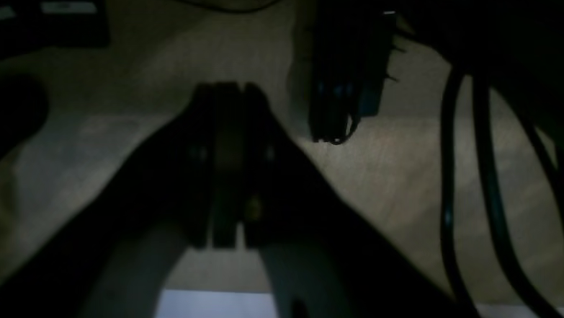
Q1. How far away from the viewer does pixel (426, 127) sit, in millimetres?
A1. 884 millimetres

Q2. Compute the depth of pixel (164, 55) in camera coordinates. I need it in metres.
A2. 0.709 metres

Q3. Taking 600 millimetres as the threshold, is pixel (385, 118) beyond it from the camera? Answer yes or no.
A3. Yes

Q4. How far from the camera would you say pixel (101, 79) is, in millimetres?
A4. 723 millimetres

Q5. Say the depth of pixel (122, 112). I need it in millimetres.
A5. 773 millimetres

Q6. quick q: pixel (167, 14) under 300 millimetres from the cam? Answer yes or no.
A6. No

